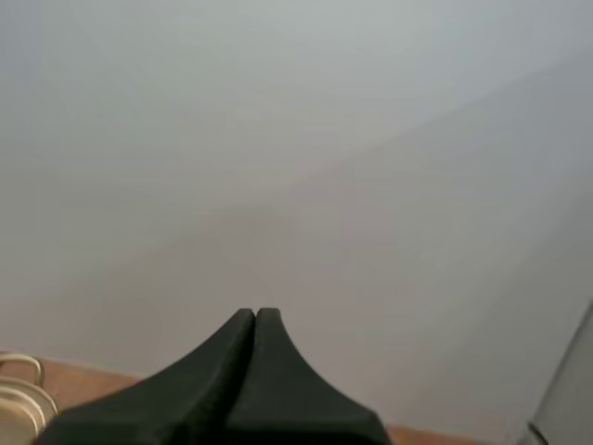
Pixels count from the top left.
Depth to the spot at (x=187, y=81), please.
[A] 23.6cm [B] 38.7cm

[B] 38.7cm

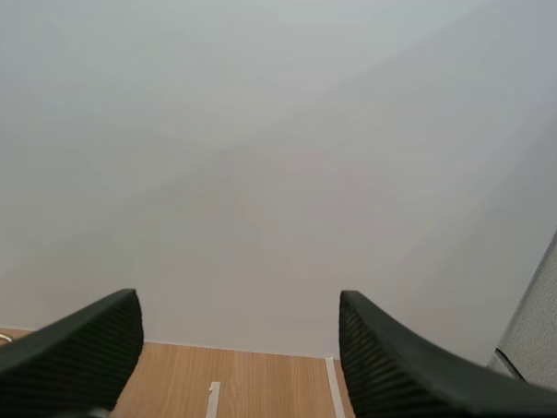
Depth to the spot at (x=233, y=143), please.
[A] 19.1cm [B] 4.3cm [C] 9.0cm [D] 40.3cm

[D] 40.3cm

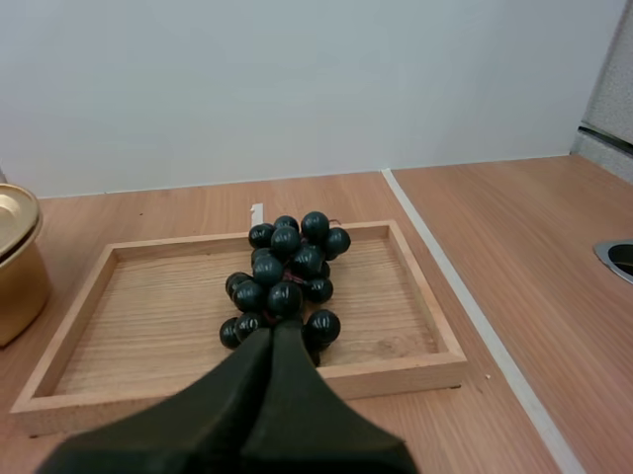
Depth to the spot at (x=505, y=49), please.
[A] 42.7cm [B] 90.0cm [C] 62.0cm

[A] 42.7cm

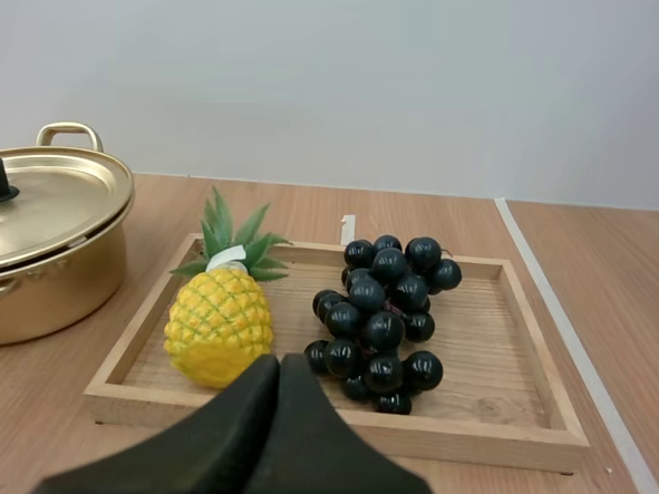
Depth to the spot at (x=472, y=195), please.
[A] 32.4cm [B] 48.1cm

[B] 48.1cm

